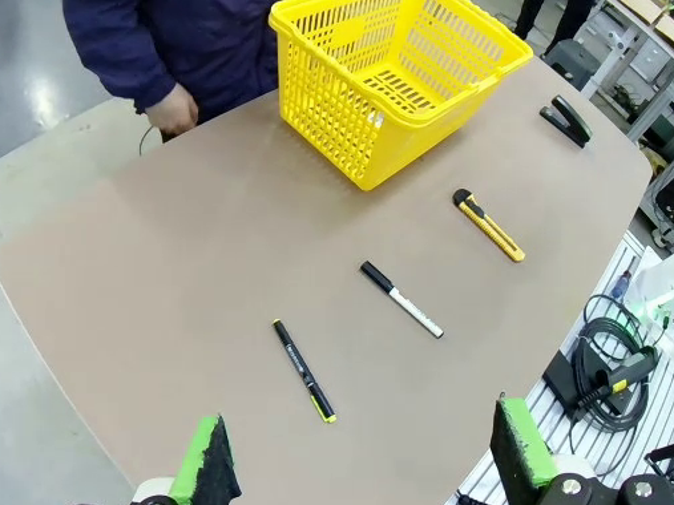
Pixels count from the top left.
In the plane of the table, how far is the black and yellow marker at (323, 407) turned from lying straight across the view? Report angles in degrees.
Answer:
59°
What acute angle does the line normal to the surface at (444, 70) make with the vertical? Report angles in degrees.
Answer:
78°
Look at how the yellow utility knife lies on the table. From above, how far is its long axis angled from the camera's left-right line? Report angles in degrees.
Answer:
50°
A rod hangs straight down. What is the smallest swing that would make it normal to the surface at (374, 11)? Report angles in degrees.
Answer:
82°
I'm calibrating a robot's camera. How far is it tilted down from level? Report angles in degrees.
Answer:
56°
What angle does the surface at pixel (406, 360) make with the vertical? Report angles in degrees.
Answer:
90°
